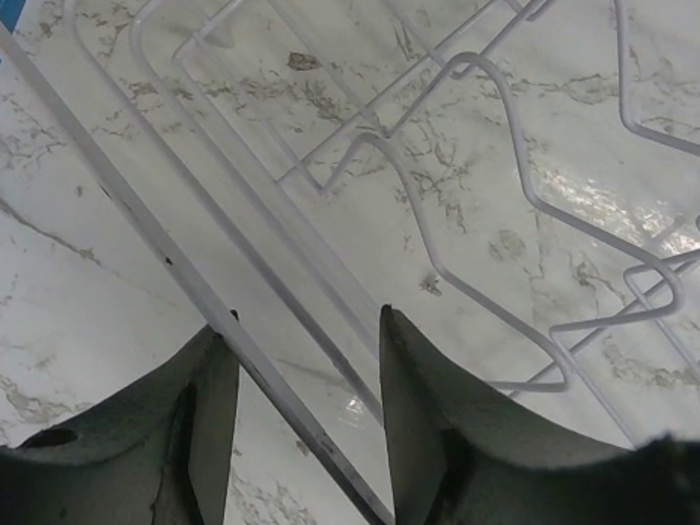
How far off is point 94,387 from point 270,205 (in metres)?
0.11

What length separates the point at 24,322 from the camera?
25.0cm

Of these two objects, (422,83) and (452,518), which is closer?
(452,518)

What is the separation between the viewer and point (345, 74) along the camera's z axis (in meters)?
0.23

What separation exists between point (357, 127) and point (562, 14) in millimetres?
86

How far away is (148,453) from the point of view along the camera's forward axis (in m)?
0.07

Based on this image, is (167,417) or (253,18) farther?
(253,18)

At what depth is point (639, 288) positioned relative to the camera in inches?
8.90

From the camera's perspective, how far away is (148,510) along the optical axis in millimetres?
64

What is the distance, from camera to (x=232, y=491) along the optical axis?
24.6 cm

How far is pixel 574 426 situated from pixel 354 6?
18.3 cm

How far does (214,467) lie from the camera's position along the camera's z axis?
0.342ft

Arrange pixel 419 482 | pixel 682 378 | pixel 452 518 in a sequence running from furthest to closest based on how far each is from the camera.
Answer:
pixel 682 378 > pixel 419 482 > pixel 452 518

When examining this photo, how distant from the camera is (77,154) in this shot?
240 mm

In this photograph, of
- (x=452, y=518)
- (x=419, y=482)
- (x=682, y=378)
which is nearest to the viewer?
(x=452, y=518)

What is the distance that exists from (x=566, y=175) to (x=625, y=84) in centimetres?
3.8

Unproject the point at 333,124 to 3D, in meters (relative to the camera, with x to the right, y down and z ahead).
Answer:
(-0.007, -0.055, 0.232)

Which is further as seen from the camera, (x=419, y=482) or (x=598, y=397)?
(x=598, y=397)

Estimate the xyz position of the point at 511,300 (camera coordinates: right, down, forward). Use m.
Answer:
(0.062, 0.014, 0.230)

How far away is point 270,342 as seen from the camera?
0.24 m

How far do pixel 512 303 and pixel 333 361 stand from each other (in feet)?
0.24

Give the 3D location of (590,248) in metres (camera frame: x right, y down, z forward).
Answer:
(0.090, -0.005, 0.227)

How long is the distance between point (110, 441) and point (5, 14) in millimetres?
234
